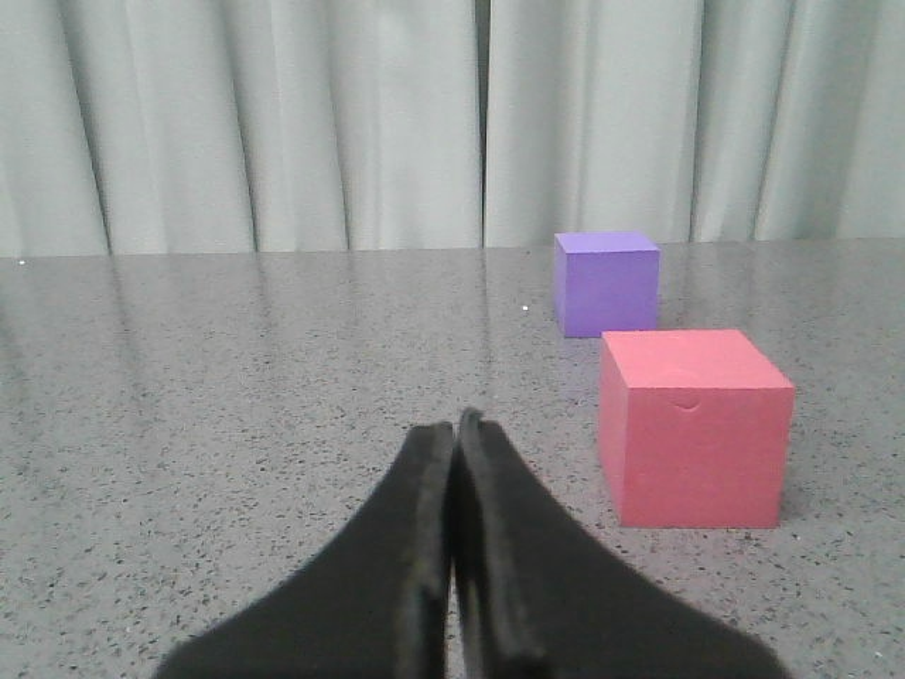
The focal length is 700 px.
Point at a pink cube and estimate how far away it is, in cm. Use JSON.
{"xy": [696, 403], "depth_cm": 25.7}
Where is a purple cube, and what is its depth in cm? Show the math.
Location: (604, 272)
Opposite edges: (555, 284), (656, 284)
Size in the image = 656 − 555 = 101 px
Real size ≈ 6.6 cm
Distance = focal length × real size ÷ size in the image = 700 × 6.6 ÷ 101 = 45.7 cm
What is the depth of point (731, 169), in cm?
66.5
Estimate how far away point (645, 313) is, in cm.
45.7
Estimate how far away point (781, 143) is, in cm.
65.9
